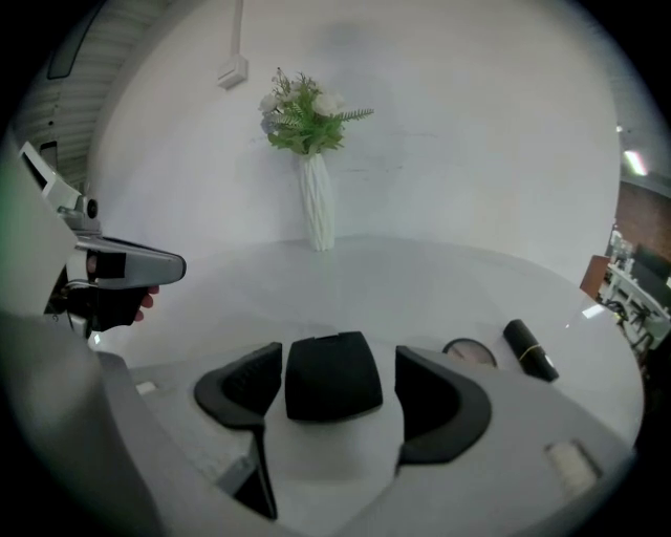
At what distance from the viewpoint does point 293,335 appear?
0.540ft

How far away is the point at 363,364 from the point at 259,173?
51.9cm

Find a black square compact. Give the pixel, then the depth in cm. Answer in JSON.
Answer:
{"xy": [333, 386], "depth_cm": 9.1}

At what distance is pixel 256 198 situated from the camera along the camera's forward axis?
435 millimetres

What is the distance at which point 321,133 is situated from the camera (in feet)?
0.741

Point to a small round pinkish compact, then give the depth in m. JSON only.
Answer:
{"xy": [471, 352], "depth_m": 0.098}

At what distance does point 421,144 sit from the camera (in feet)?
1.009

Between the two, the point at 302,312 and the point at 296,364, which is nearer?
the point at 296,364

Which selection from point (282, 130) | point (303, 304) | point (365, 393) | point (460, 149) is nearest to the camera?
point (365, 393)

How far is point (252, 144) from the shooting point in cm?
35.8

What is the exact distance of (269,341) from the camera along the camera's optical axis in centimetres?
15.8

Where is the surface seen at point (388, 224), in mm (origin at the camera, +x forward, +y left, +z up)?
(419, -138, 117)

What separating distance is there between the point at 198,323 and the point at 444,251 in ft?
1.562

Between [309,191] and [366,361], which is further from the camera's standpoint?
[309,191]

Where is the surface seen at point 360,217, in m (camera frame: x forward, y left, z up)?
(0.423, -0.060, 0.137)

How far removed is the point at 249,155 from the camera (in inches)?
14.76

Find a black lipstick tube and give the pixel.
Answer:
(528, 349)

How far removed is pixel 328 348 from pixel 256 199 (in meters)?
0.490

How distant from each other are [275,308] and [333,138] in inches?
12.44

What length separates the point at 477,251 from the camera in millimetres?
300
